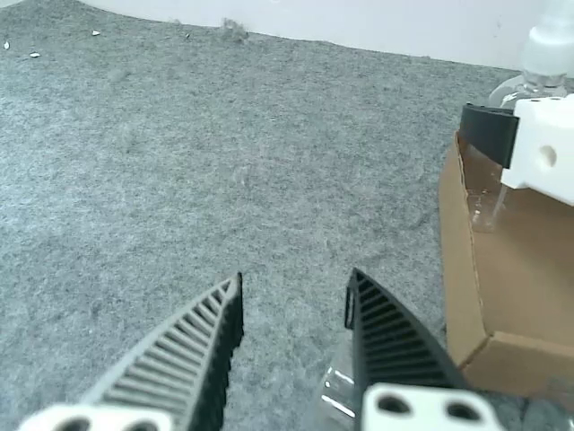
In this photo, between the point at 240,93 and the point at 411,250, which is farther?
the point at 240,93

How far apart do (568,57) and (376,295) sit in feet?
1.384

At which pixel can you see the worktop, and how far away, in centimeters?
[180, 162], 33.5 centimeters

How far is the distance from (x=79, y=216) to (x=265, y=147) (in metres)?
0.154

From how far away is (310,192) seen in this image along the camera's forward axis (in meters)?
0.311

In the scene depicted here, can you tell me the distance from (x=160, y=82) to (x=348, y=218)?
0.253 meters

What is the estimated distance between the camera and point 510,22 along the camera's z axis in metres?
0.392

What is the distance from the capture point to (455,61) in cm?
43.5

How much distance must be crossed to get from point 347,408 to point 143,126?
289 millimetres

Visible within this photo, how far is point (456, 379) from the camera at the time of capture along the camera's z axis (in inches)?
3.19

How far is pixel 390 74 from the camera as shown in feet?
1.373

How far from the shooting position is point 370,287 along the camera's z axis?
0.119m

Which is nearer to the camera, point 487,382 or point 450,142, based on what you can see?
point 487,382

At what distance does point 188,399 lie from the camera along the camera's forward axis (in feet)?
0.264

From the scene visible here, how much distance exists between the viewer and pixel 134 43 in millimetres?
465

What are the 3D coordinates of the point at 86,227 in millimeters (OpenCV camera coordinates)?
(-142, 6, 290)

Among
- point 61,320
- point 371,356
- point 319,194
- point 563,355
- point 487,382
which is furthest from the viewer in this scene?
point 319,194

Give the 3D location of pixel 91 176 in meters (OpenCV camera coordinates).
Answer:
(-0.155, -0.034, 0.325)
